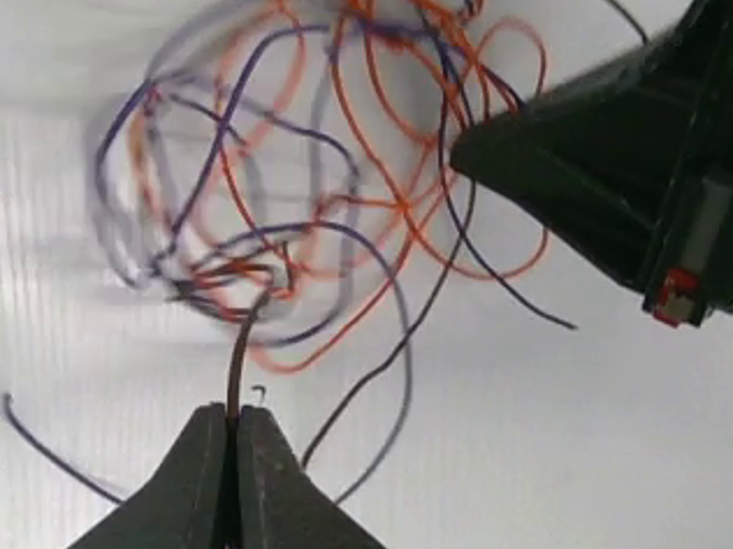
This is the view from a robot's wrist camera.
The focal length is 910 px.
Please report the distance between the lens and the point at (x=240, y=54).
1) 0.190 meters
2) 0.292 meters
2
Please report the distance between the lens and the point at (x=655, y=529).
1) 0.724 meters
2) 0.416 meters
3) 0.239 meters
2
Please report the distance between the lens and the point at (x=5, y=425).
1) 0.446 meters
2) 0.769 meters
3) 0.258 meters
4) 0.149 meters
3
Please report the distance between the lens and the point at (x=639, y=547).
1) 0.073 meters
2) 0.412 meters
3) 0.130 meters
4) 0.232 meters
2
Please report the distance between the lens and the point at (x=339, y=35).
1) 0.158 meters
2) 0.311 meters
2
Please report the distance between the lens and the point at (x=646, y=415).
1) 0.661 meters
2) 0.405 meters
2
